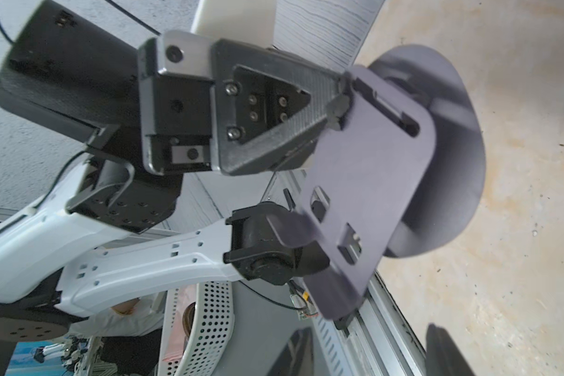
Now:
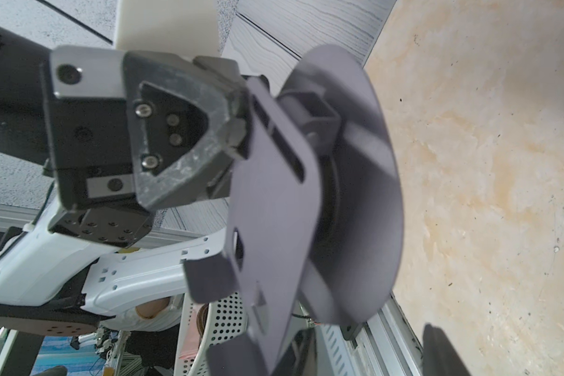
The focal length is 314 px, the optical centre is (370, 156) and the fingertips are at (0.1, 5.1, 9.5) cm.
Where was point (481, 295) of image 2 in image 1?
[467, 278]
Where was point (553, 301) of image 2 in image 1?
[532, 279]
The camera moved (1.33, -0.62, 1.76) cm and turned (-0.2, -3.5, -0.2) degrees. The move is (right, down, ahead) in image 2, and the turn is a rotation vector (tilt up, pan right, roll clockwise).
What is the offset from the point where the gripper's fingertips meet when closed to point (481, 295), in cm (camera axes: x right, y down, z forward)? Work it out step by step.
Same point in image 1: (467, 278)
Lens distortion: small
Without the rotation = (467, 278) rotated by (0.2, 3.5, 0.2) degrees = (488, 280)
Parallax in y = 280 - 295 = -15 px
Pixels from centre = 280 - 156 = 124 px
Depth = (focal length × move down - pixels from centre × move ahead) / parallax = (314 × (-0.62) - 124 × 1.76) / (-15) = (-194.68 - 218.24) / (-15) = -412.92 / (-15) = 27.5 cm
Right of the camera ≈ 9.7 cm
Down from the camera ≈ 11.3 cm
Offset = (right, down, depth) - fingertips = (9.7, 11.3, 27.5) - (0.1, 5.1, 9.5) = (9.6, 6.2, 18.0) cm
Between the fingers? no
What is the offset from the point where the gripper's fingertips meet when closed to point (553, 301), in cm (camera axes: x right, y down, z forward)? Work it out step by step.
Same point in image 1: (532, 279)
Lens distortion: small
Without the rotation = (532, 279) rotated by (0.2, 3.5, 0.2) degrees = (556, 283)
Parallax in y = 283 - 301 = -18 px
Pixels from centre = 283 - 156 = 127 px
Depth = (focal length × move down - pixels from centre × move ahead) / parallax = (314 × (-0.62) - 127 × 1.76) / (-18) = (-194.68 - 223.52) / (-18) = -418.2 / (-18) = 23.2 cm
Right of the camera ≈ 13.5 cm
Down from the camera ≈ 10.0 cm
Offset = (right, down, depth) - fingertips = (13.5, 10.0, 23.2) - (0.1, 5.1, 9.5) = (13.4, 4.9, 13.7) cm
Between the fingers? no
